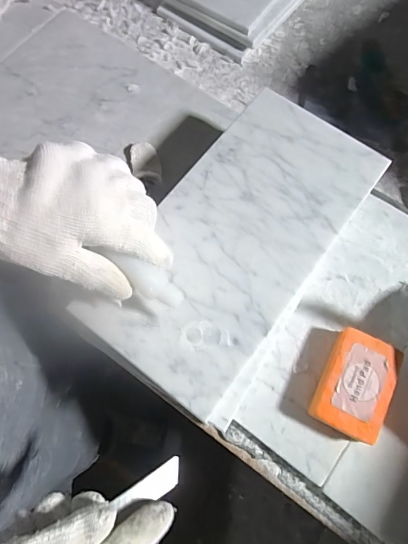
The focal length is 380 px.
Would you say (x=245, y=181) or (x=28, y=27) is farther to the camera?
(x=28, y=27)

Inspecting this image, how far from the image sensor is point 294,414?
376 millimetres

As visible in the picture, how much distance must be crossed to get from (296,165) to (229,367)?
206 millimetres

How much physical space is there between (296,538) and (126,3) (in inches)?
49.45

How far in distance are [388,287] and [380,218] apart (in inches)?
3.31

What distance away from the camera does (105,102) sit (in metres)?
0.493

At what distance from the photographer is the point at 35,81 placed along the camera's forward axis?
1.639 ft

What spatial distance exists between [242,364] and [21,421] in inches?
9.21

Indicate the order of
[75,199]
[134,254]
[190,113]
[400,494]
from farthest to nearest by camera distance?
[190,113] → [400,494] → [134,254] → [75,199]

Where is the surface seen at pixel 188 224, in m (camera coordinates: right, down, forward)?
(-0.015, -0.044, 0.353)

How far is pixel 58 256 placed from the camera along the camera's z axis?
25.1 cm

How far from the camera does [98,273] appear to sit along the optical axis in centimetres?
27.1

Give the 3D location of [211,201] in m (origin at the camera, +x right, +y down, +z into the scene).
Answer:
(0.007, -0.067, 0.361)

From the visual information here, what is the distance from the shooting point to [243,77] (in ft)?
1.709

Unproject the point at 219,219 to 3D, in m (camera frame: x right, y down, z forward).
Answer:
(0.014, -0.049, 0.356)

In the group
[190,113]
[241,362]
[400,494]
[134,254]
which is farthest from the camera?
[190,113]

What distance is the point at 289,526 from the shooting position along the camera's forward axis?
102.8 cm

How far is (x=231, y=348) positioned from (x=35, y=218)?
0.591 ft

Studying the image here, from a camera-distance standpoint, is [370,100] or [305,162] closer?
[305,162]

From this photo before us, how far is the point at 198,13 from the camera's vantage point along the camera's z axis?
523 millimetres

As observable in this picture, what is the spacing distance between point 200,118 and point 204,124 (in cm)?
1.0

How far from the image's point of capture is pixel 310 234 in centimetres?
35.1

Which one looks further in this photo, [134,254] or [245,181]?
[245,181]
